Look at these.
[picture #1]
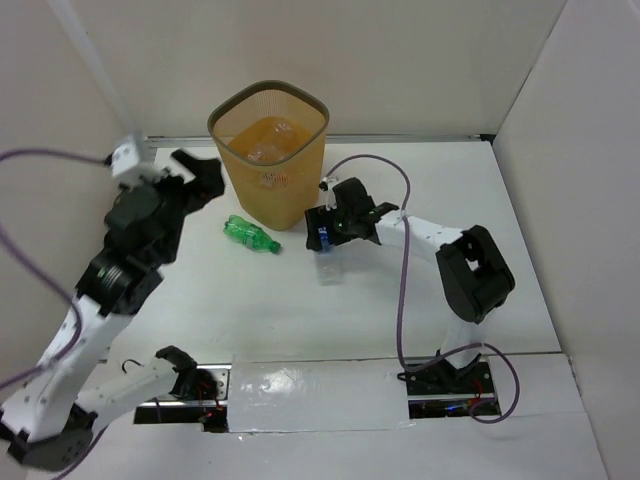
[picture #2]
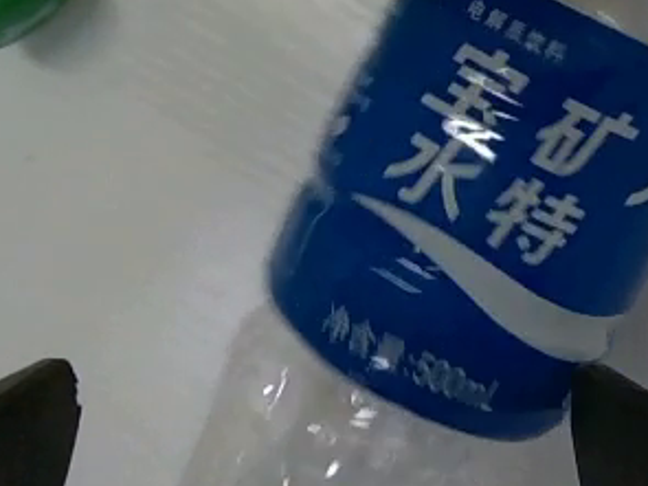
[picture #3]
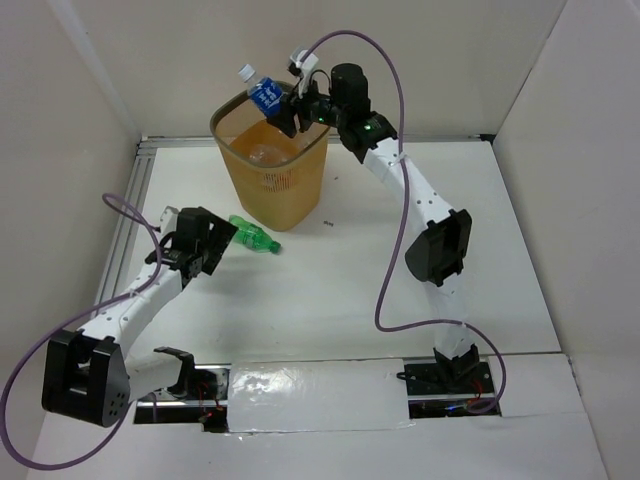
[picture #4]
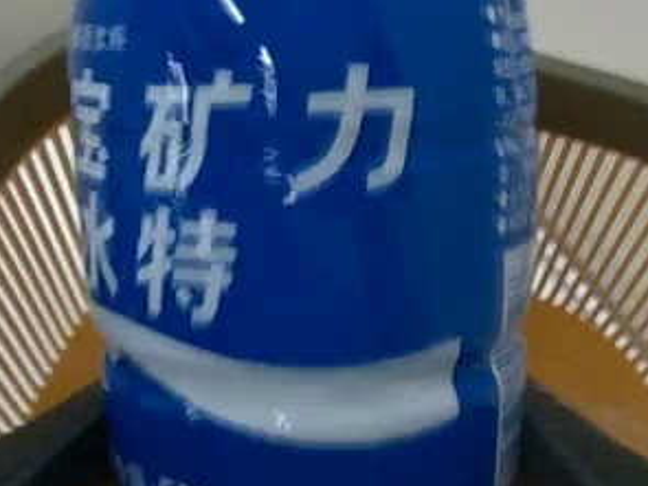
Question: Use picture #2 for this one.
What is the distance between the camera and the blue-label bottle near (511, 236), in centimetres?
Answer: About 13.4 cm.

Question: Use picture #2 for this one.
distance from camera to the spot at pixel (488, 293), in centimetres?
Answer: About 13.6 cm.

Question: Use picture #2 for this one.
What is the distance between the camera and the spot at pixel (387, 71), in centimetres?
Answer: About 14.7 cm.

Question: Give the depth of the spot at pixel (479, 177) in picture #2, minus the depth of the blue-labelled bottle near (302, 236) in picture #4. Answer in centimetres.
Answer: 3.6 cm.

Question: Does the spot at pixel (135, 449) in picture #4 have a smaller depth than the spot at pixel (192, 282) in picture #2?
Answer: Yes.

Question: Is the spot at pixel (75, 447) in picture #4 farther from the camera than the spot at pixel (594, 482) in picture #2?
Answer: No.

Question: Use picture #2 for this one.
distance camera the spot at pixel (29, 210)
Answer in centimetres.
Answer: About 24.5 cm.

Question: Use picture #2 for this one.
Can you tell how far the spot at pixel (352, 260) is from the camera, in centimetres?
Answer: About 14.7 cm.

